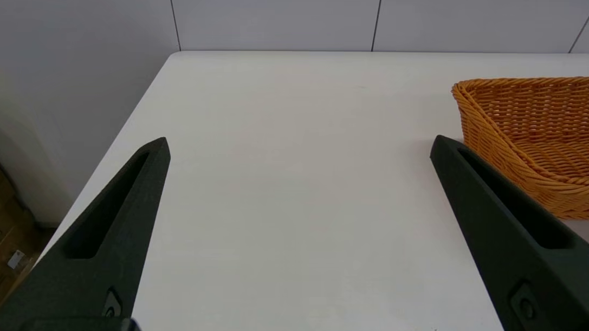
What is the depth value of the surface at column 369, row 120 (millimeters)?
535
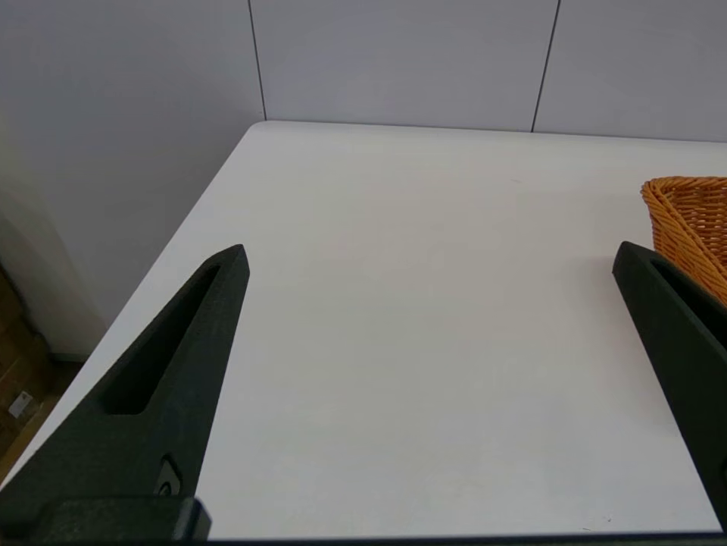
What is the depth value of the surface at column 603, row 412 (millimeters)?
339
